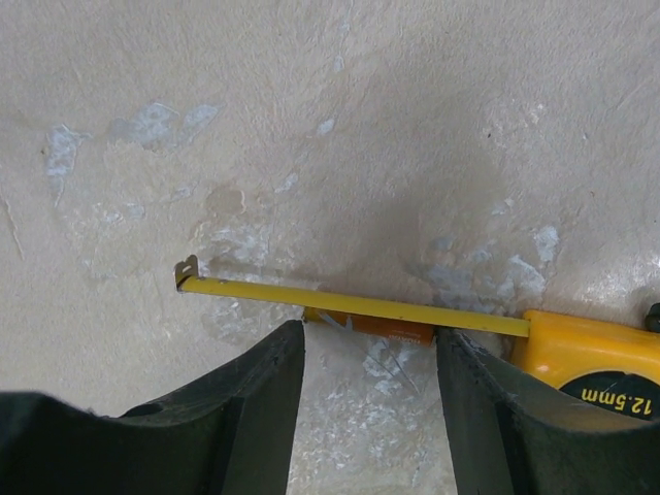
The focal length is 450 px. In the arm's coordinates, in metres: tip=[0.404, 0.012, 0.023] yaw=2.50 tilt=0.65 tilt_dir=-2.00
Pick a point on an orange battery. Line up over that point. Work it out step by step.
Orange battery: pixel (414, 332)
Spot straight below the gripper: (371, 330)
Gap right in the picture ≈ 0.015 m
Gap up in the picture ≈ 0.000 m
Picture right, in the arm's axes = (cos(yaw), sin(yaw)) = (cos(2.50), sin(2.50)) = (-0.801, 0.598)
Picture up, in the arm's axes = (-sin(yaw), cos(yaw)) = (-0.598, -0.801)
Move = gap right × picture right + gap up × picture up = 0.015 × (-0.801, 0.598) + 0.000 × (-0.598, -0.801) = (-0.012, 0.009) m
New position = tip + move = (0.404, 0.012) + (-0.012, 0.009) = (0.392, 0.021) m
Distance to move = √((-0.012)² + 0.009²) = 0.015 m
Lined up before moving (within 0.02 m)? 0.015 < 0.02, so yes
